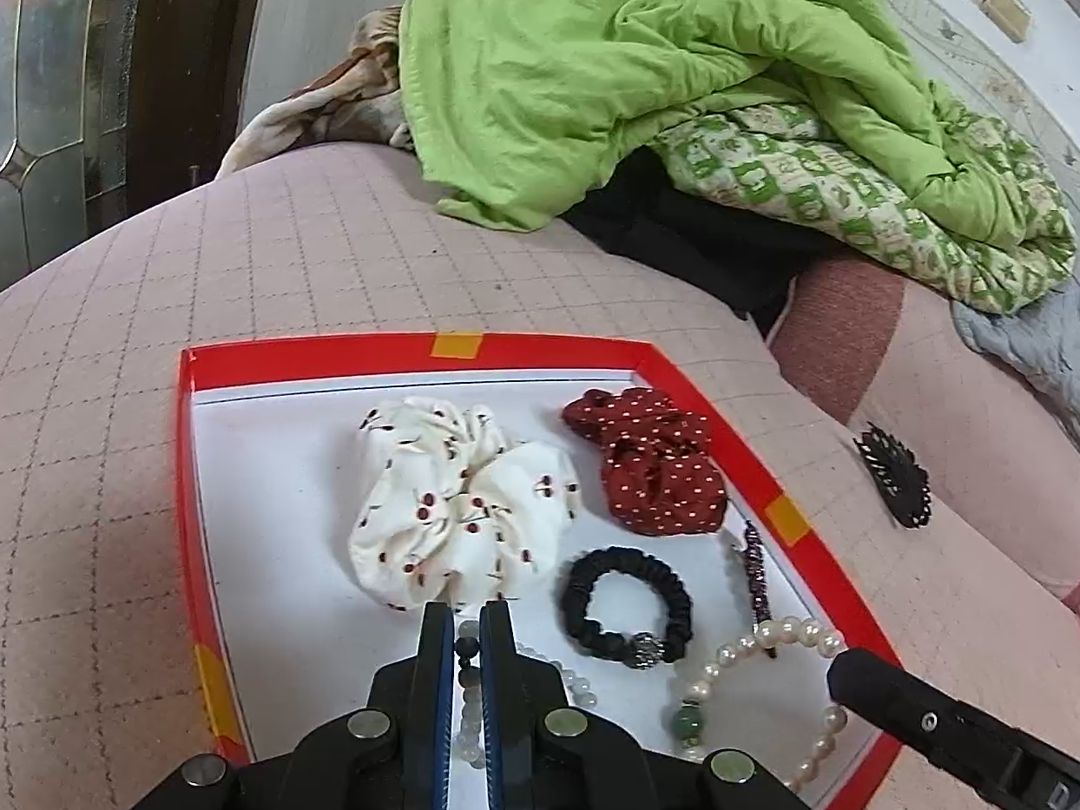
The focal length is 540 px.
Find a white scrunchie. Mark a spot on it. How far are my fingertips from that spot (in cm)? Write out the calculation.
Where the fingertips would meet: at (465, 620), depth ≈ 13.1 cm
White scrunchie: at (454, 498), depth ≈ 15.8 cm
Ahead = object depth - fingertip depth = 15.8 - 13.1 = 2.7 cm
Right of the fingertips ≈ -0.3 cm
Down from the fingertips ≈ -3.0 cm
Straight-line distance = √(ahead² + right² + down²) = √(2.7² + (-0.3)² + (-3.0)²) = 4.0 cm
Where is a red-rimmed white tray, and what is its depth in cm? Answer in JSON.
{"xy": [183, 507], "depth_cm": 14.1}
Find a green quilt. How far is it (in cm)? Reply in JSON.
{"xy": [644, 57], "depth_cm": 33.2}
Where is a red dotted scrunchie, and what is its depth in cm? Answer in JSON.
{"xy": [652, 464], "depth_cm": 21.6}
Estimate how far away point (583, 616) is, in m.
0.18
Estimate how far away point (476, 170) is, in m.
0.38
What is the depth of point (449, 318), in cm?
31.1
